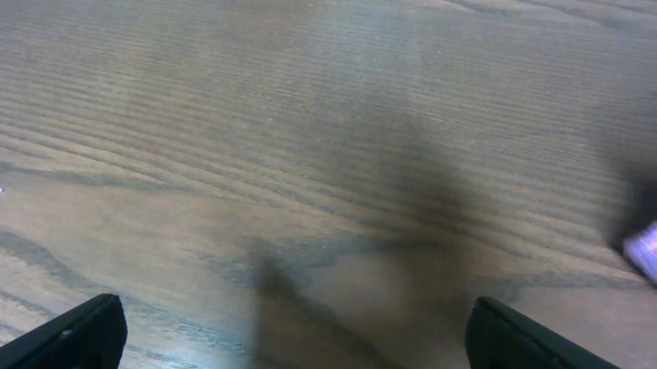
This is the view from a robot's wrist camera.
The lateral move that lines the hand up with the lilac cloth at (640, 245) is 16.9 centimeters right.
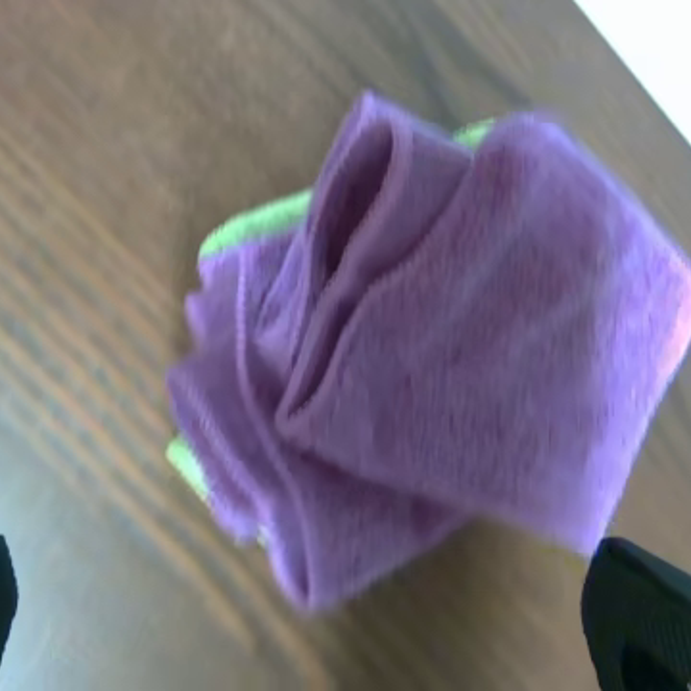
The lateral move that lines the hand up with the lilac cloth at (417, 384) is 3.6 centimeters right.
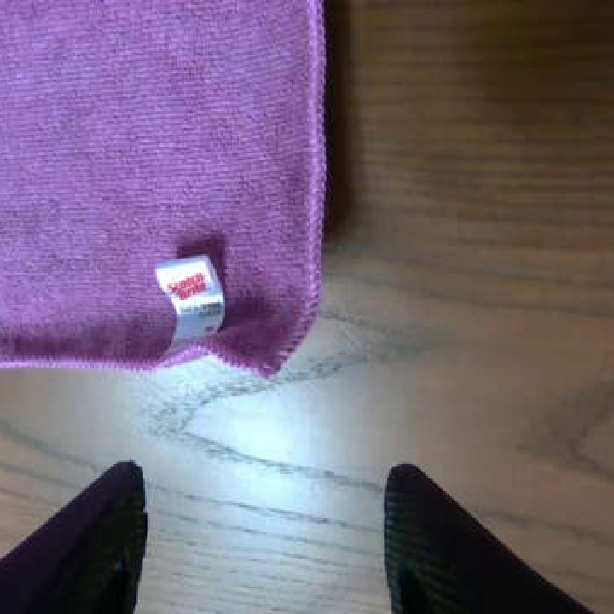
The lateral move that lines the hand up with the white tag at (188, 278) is 2.5 centimeters left.
